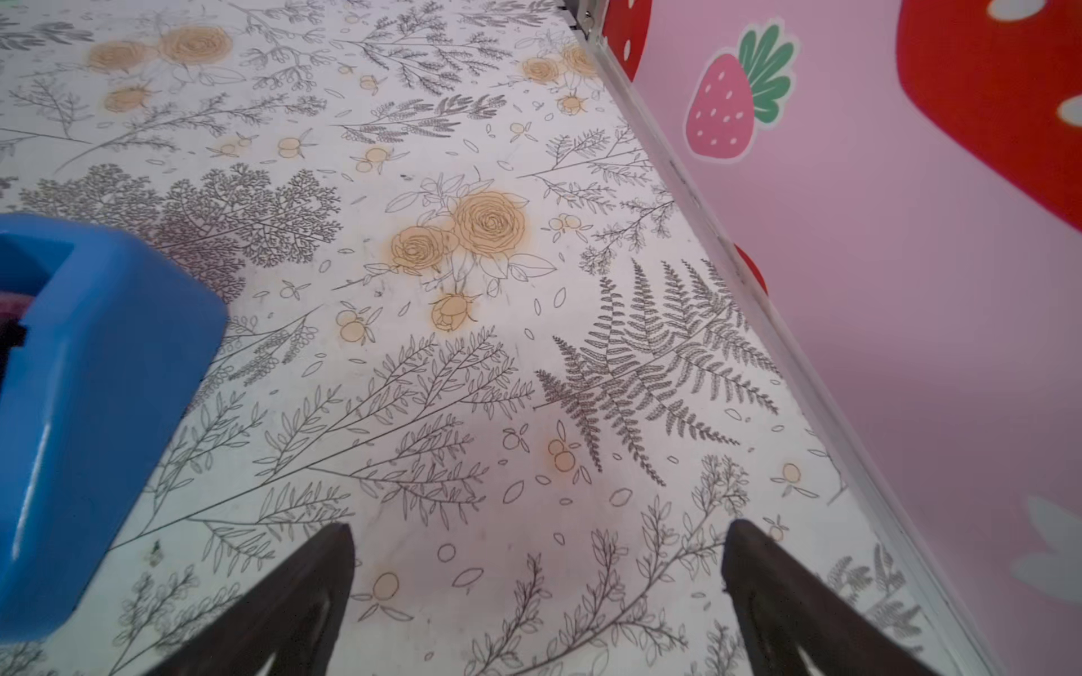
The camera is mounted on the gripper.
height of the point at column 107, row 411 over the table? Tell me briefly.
Its height is 1.1 in.
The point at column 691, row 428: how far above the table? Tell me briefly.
It's 0.0 in up.
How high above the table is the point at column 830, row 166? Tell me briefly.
Its height is 1.6 in.
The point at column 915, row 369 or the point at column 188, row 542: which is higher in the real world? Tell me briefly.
It's the point at column 915, row 369.
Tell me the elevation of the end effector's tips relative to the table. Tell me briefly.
The tips are 2.3 in up.
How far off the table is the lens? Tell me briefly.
It's 6.5 in up.
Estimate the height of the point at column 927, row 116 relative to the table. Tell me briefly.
Its height is 3.1 in.
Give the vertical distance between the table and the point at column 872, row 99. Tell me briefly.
Its height is 2.8 in.
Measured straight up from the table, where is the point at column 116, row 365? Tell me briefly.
It's 1.3 in up.
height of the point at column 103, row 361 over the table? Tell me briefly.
It's 1.5 in up.
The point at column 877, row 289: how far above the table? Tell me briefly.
It's 1.0 in up.
